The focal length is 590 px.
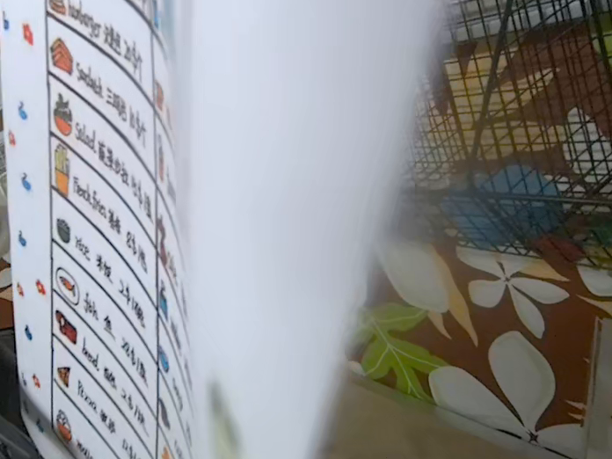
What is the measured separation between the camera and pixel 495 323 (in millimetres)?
610

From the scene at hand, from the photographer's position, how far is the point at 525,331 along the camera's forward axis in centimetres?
58.9

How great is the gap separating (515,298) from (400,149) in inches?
21.76

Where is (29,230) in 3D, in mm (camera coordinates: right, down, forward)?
(-104, 1, 208)

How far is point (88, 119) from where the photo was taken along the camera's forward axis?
6.55 inches

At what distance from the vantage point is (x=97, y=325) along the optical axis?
19.7cm

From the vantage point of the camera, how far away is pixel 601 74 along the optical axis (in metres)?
0.430

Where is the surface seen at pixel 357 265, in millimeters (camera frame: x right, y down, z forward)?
(5, 3, 61)

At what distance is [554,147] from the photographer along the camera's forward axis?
1.576ft

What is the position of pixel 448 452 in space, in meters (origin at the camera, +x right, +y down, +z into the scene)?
(0.134, 0.206, 0.635)

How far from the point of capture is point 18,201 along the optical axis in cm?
20.8

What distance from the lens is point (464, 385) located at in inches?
26.94

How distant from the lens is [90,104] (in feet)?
0.536

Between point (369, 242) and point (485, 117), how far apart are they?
1.553 ft
